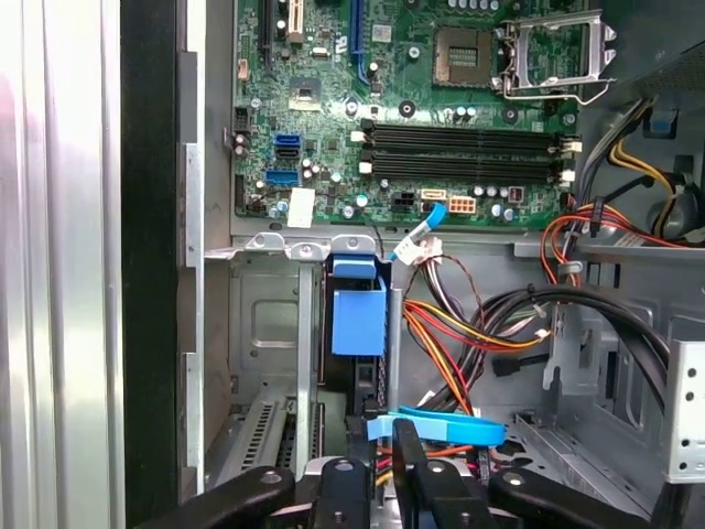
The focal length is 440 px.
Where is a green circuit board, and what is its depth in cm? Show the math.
Position in the image: (314, 66)
Edge pixels: (236, 111), (577, 114)
Size in pixels = sqrt((577 - 236)^2 + (114 - 111)^2) = 341 px
Actual size ≈ 24.3 cm
Distance from the camera = focal length * actual size / size in pixels = 440 * 24.3 / 341 = 31.4 cm
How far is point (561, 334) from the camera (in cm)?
28.2
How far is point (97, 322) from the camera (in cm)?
32.4
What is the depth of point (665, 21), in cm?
24.3
